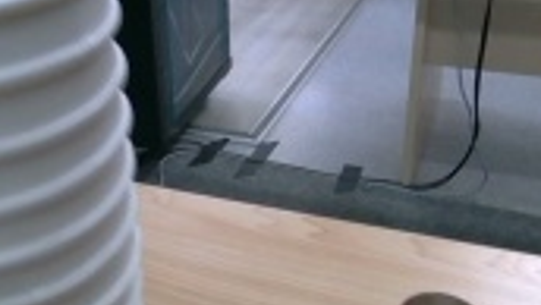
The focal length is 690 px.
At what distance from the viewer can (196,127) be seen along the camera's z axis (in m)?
2.084

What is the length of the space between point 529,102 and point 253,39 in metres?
1.046

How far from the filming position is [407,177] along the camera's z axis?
5.952 feet

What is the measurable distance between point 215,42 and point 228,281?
1.746 metres

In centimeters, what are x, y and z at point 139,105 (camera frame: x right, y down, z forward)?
(-34.1, -12.3, 175.4)

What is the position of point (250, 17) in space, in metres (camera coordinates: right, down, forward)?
(-0.093, -0.594, 2.991)

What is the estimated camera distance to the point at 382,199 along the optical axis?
176.1cm

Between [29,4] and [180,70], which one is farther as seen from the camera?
[180,70]

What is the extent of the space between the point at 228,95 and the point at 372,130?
0.495m

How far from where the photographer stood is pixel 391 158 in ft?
6.344

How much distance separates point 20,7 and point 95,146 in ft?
0.140

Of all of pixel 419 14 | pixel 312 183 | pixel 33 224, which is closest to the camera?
pixel 33 224

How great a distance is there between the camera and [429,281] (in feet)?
1.566

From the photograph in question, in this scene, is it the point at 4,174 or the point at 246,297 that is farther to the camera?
the point at 246,297

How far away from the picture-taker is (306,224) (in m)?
0.531

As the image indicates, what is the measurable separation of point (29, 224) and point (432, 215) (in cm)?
161.0

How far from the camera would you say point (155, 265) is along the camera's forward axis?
0.483m

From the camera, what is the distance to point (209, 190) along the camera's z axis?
178.2cm

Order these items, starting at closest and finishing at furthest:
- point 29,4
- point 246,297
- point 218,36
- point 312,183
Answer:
1. point 29,4
2. point 246,297
3. point 312,183
4. point 218,36

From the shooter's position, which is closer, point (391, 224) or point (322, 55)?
point (391, 224)

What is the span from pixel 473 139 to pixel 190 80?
0.802 m

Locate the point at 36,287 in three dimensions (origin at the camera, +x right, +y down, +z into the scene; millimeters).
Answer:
(-58, 34, 166)

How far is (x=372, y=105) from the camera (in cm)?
221.6
